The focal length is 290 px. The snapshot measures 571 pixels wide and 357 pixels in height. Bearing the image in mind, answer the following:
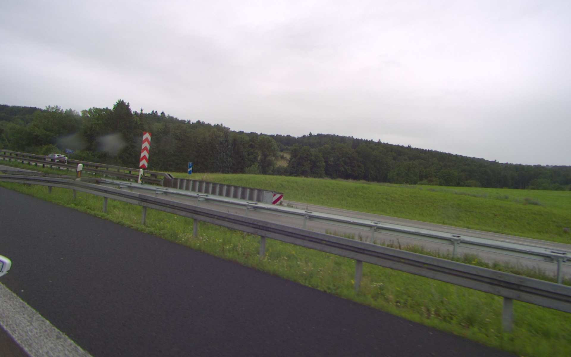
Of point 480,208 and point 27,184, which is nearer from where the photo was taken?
point 27,184

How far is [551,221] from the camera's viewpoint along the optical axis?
24.5 metres

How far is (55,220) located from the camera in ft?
22.7

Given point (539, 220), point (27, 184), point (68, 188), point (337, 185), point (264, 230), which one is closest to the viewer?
point (264, 230)

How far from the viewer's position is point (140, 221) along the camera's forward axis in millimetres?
8268

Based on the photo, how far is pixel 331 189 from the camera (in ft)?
110

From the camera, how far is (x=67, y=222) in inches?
273

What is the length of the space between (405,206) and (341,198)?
641 cm

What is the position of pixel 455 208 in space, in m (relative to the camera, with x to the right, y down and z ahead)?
(15.82, 1.99, 27.59)

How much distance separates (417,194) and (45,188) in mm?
30561

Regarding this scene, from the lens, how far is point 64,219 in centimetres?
712

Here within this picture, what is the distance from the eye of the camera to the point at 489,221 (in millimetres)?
25202

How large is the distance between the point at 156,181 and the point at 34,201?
10.3 m

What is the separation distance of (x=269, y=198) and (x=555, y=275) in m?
11.6

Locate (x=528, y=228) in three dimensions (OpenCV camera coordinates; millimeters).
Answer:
(19623, 3258, 23802)

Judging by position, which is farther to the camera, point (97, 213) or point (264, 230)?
point (97, 213)

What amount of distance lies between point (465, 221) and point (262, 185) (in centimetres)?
2176

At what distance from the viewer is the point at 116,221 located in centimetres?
788

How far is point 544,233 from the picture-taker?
23099mm

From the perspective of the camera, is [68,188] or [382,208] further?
[382,208]

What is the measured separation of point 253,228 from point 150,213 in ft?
17.0

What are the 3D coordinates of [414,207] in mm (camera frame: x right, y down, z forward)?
(12354, 1917, 28455)

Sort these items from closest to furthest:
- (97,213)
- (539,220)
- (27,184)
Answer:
(97,213) < (27,184) < (539,220)
